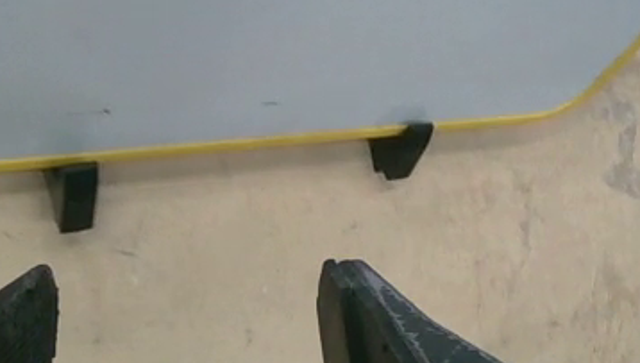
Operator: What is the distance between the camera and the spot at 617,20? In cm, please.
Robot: around 32.6 centimetres
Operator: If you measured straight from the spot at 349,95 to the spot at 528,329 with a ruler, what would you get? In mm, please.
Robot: around 171 millimetres
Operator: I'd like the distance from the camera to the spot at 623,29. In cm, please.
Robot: around 33.4 centimetres
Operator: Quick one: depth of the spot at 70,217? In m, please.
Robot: around 0.270 metres
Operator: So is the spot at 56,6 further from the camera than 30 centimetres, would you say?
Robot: no
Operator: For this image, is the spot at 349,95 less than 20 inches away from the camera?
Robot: yes
